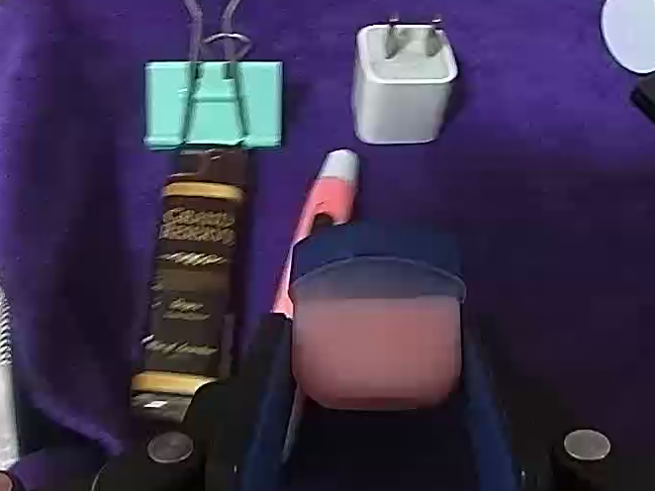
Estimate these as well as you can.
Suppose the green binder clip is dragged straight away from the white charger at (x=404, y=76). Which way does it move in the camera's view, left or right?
Left
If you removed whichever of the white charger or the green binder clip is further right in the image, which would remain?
The green binder clip
